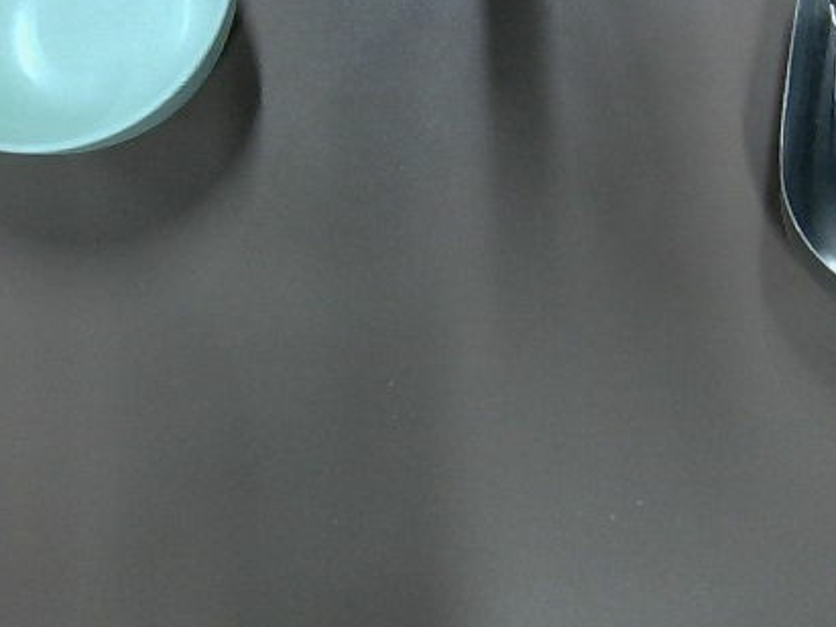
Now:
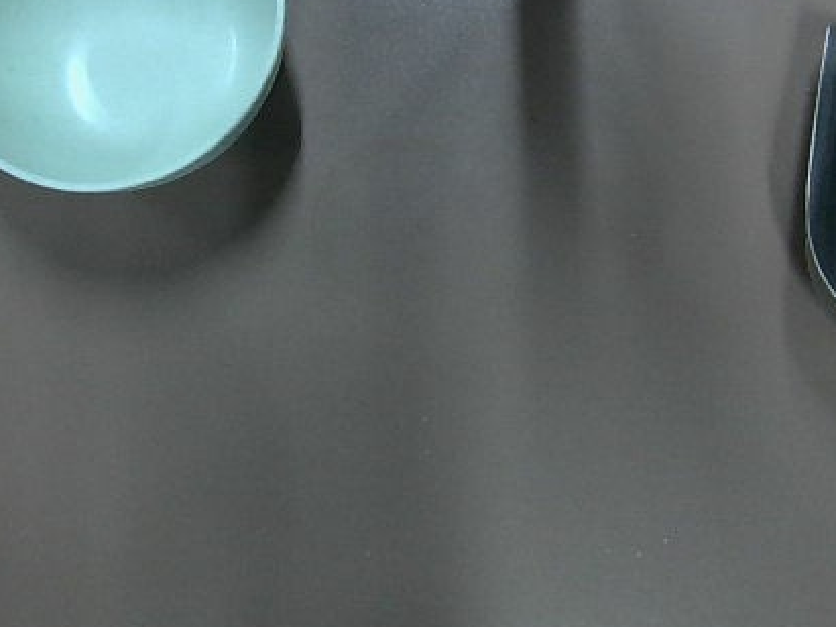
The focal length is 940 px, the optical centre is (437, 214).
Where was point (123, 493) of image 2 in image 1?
[83, 465]
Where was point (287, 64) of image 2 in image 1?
[244, 18]
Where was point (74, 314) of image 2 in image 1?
[29, 283]
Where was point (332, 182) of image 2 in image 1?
[293, 141]
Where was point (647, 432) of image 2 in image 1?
[621, 392]
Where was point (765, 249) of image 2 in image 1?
[741, 202]
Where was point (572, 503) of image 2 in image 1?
[545, 466]
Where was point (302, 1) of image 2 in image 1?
out of view
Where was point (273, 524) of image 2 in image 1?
[238, 493]
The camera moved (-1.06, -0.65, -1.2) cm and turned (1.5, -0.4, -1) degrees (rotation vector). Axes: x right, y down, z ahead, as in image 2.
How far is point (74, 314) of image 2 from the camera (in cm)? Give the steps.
Match in image 1: (29, 283)
Lens distortion: small
Without the rotation = (29, 283) rotated by (-1.5, 0.4, 1) degrees = (35, 300)
Disparity in x = 35 − 74 = -39 px
Pixels from centre = 35 − 437 = -402 px
Depth = (focal length × move right − pixels from centre × move ahead) / disparity = (940 × (-1.06) − (-402) × (-1.2)) / (-39) = (-996.4 − 482.4) / (-39) = -1478.8 / (-39) = 37.9 cm
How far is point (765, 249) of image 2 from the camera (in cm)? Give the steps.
Match in image 1: (741, 202)
Lens distortion: small
Without the rotation = (741, 202) rotated by (-1.5, 0.4, 1) degrees = (748, 232)
Disparity in x = 748 − 765 = -17 px
Pixels from centre = 748 − 437 = 311 px
Depth = (focal length × move right − pixels from centre × move ahead) / disparity = (940 × (-1.06) − 311 × (-1.2)) / (-17) = (-996.4 − (-373.2)) / (-17) = -623.2 / (-17) = 36.7 cm
